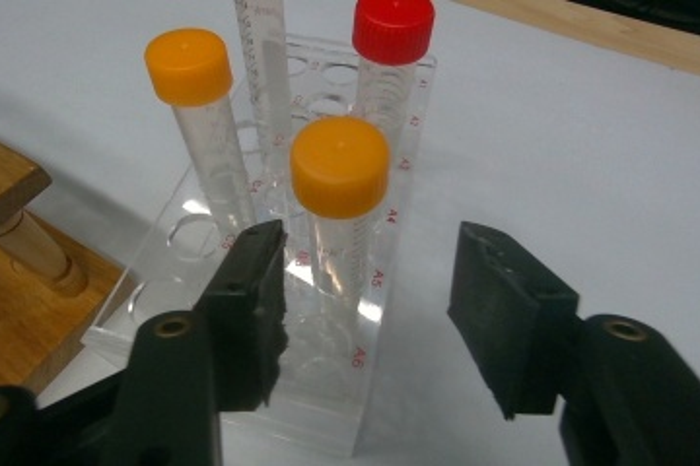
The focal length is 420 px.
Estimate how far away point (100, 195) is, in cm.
23.5
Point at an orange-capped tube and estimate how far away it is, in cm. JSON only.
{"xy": [187, 55], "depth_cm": 10.5}
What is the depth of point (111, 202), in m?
0.232
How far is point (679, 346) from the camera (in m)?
0.185
